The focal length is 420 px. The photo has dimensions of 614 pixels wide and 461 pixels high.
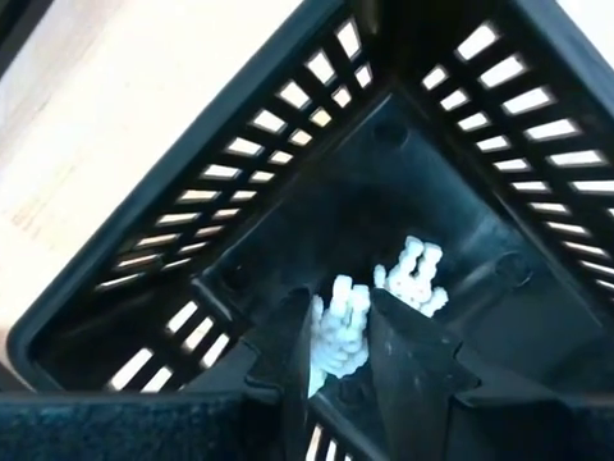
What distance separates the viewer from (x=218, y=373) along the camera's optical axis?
0.208ft

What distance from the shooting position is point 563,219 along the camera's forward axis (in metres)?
0.10

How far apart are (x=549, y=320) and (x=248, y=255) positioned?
3.47 inches

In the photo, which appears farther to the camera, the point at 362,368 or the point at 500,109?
the point at 362,368

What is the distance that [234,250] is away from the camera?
0.12m

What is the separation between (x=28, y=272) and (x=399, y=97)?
131 mm

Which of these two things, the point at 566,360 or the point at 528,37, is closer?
the point at 528,37

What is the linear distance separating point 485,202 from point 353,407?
7.3 cm

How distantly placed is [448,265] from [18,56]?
0.14 meters

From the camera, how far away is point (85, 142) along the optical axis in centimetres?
12.5

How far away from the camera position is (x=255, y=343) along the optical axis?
0.241 feet

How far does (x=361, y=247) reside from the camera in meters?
0.12

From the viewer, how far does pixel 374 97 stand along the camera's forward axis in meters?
0.11

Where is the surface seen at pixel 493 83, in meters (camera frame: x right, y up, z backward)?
(0.035, 0.028, -0.079)

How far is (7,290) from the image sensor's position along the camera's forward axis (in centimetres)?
14.0

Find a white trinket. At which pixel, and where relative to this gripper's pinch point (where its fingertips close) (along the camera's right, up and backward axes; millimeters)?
(339, 329), offset (0, -6, 0)

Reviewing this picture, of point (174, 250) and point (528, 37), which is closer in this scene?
point (528, 37)

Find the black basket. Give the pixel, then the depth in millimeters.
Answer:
[271, 192], 115 millimeters

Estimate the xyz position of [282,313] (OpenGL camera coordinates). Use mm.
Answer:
(-5, -18, -90)
